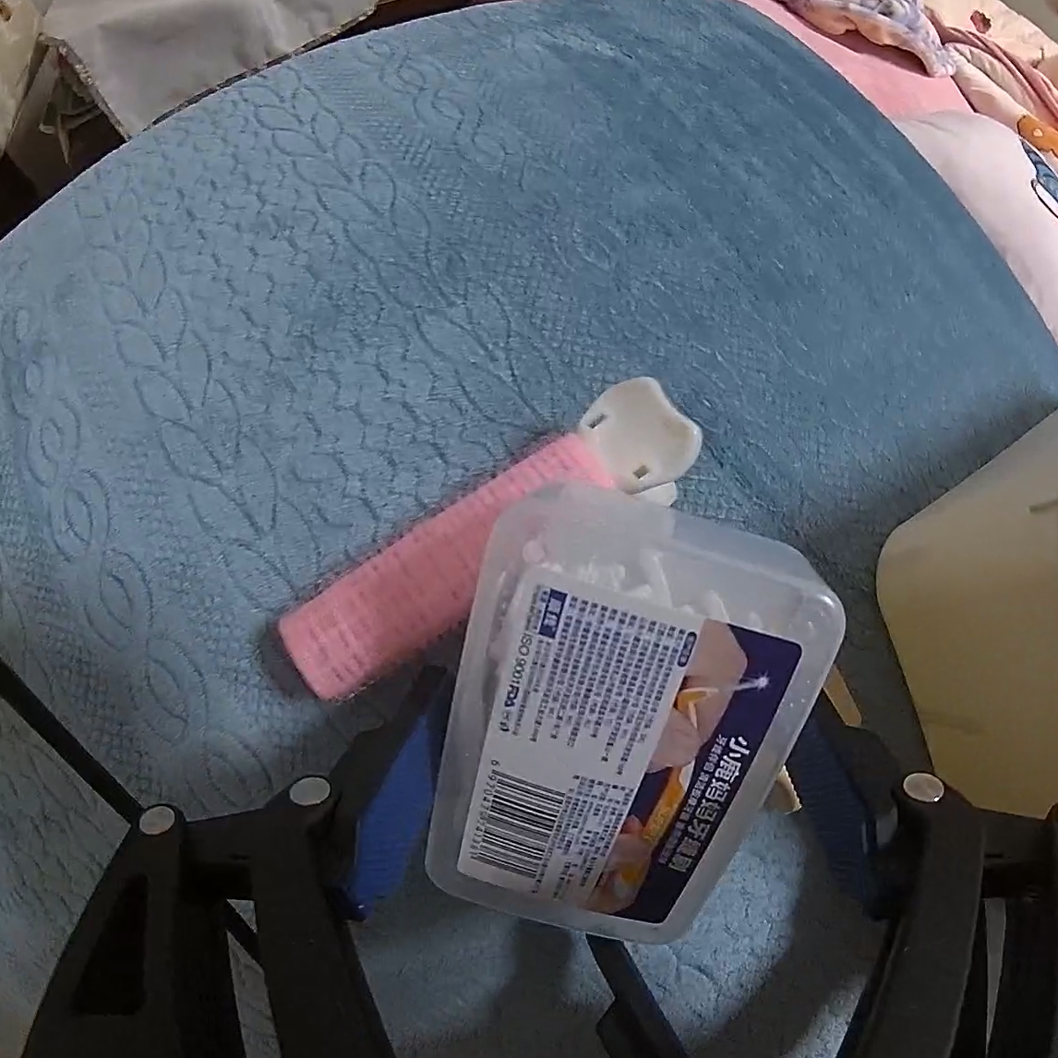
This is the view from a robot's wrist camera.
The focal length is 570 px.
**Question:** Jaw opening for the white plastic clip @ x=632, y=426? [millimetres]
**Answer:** around 27mm

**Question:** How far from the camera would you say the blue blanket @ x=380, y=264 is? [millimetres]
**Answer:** around 147mm

